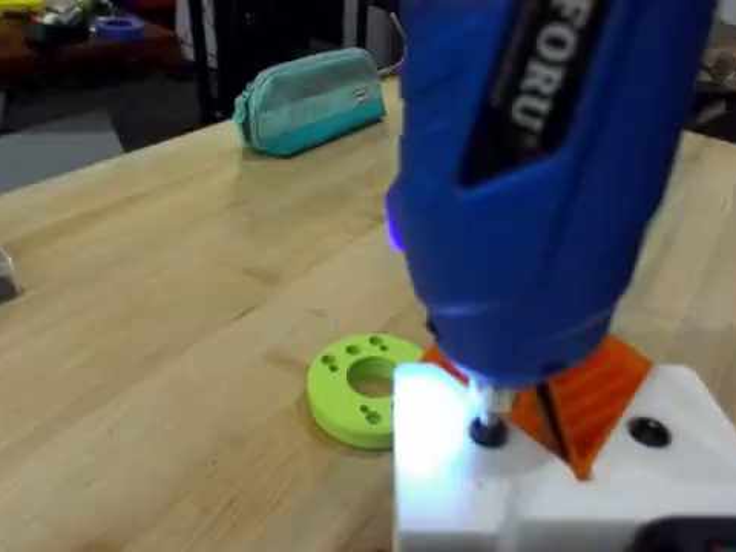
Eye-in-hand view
farther from lens, the spot at column 376, row 169 or the spot at column 66, row 304: The spot at column 376, row 169
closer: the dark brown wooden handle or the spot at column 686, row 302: Not in frame
lens-to-teal pouch distance: 64.4 cm
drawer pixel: Not in view
